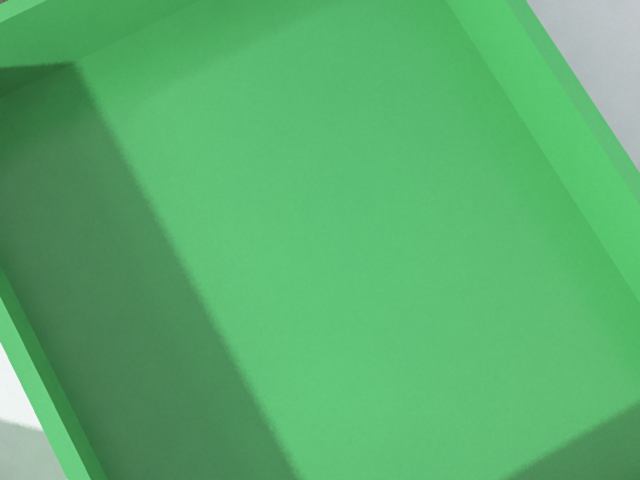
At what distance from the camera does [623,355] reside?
1.419 feet

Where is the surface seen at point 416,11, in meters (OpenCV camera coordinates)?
(0.035, -0.084, 0.469)

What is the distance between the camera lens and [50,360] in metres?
0.43

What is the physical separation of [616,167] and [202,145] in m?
0.14

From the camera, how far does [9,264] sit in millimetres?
440

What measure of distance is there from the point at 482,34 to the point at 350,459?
156 millimetres

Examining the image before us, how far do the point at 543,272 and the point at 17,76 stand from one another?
7.75 inches

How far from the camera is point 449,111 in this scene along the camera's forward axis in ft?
1.50

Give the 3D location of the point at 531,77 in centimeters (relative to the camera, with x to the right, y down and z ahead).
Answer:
(7.1, -5.5, 42.9)

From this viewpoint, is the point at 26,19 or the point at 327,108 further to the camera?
the point at 327,108

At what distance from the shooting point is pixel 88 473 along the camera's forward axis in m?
0.37

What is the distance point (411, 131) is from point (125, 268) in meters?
0.11

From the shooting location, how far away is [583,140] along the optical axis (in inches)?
16.27

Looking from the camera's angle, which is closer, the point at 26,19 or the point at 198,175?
the point at 26,19

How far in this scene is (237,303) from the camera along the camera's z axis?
0.44 m

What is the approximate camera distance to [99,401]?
42.7 centimetres

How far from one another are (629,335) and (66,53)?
0.22 m

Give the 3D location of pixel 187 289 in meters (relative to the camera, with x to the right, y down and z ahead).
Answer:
(-0.046, 0.017, 0.438)

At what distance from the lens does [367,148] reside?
1.488 feet

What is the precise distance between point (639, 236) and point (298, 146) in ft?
0.40
